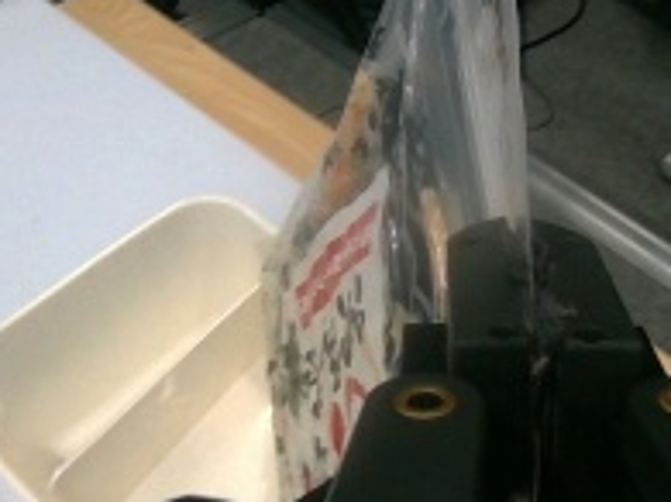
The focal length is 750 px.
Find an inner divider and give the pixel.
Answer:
(125, 434)

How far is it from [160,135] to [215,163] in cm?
4.5

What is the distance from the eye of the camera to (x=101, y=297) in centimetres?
34.7

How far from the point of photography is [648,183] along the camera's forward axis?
1.36 m

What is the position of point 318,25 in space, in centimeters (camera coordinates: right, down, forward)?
(-3.4, -50.1, 168.2)

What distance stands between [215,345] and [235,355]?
0.064ft

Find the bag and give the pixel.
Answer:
(400, 235)

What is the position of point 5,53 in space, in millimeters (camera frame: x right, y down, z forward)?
(-231, -140, 564)

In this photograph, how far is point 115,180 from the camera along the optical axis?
491mm

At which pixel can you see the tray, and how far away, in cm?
[108,338], 36.1 cm

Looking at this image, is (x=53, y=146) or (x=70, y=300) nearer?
(x=70, y=300)

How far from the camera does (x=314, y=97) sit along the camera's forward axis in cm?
153.6

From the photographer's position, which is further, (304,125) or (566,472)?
(304,125)

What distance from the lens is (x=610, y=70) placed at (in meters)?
1.57

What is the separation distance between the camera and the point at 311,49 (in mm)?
1630

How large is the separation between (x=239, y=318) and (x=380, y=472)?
31.3 centimetres

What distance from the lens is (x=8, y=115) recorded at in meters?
0.53

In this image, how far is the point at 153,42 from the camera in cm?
60.9

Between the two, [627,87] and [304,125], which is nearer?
[304,125]

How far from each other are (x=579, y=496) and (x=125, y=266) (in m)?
0.30
